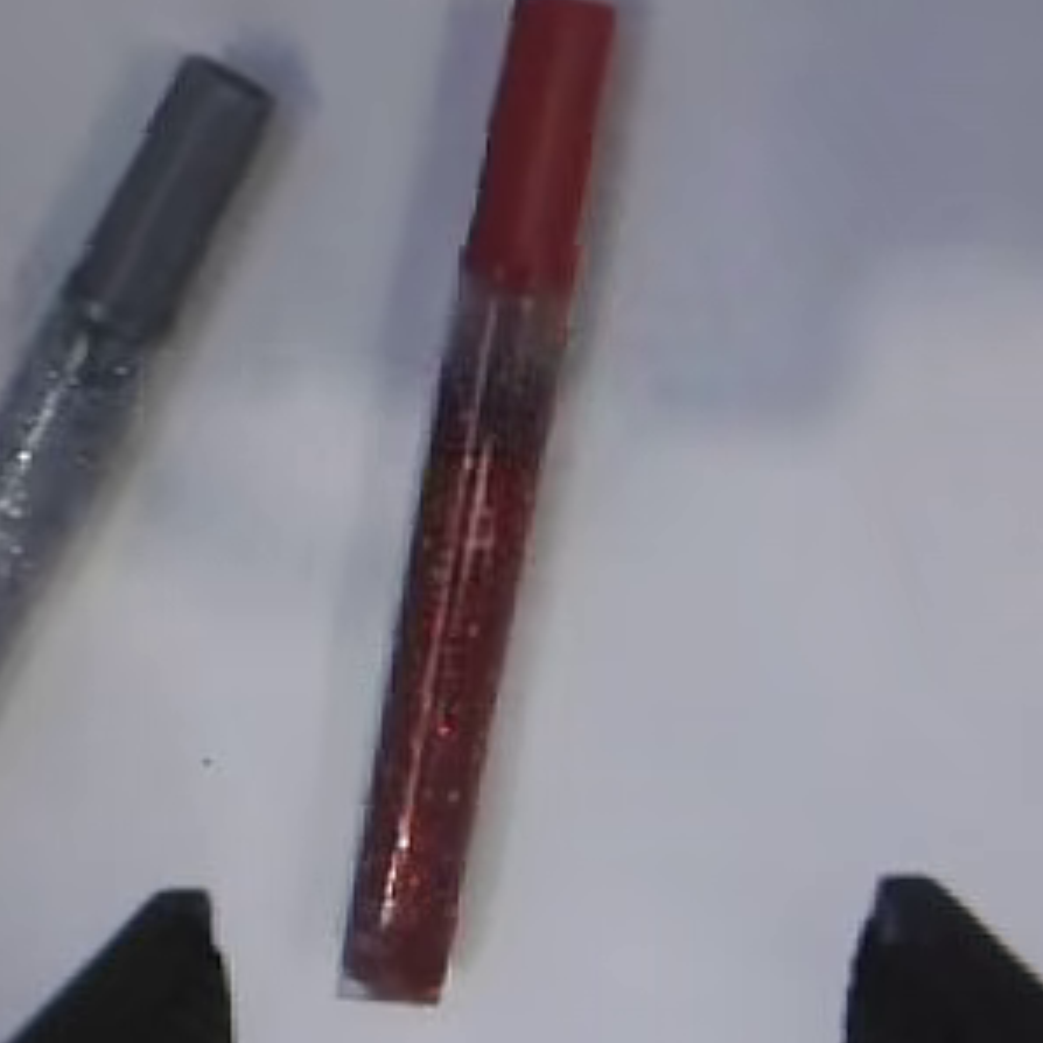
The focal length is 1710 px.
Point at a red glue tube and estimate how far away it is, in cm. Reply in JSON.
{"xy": [474, 498], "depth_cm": 20.7}
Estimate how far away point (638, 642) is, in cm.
21.9
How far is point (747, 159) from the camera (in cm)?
20.1
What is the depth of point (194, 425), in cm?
22.1
